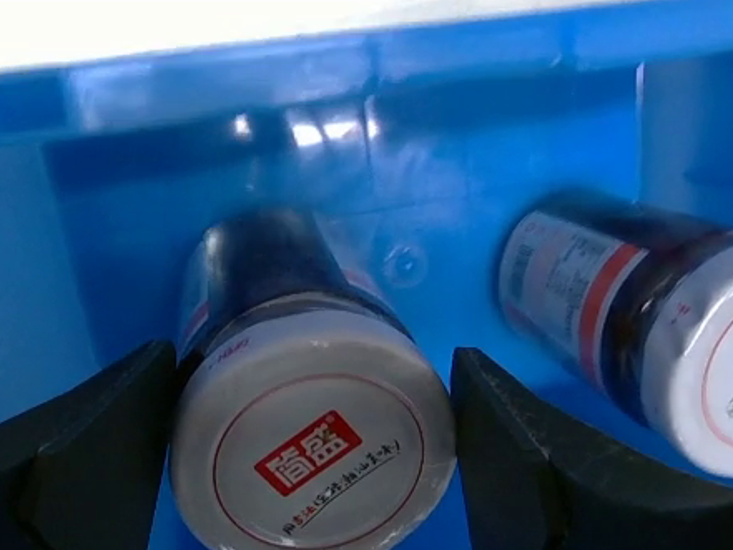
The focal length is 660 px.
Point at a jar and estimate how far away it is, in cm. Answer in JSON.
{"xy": [732, 338], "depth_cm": 15.1}
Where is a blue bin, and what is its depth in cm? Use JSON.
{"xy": [10, 218], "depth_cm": 19.7}
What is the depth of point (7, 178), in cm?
19.4
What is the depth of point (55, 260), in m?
0.205
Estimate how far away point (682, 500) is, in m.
0.063
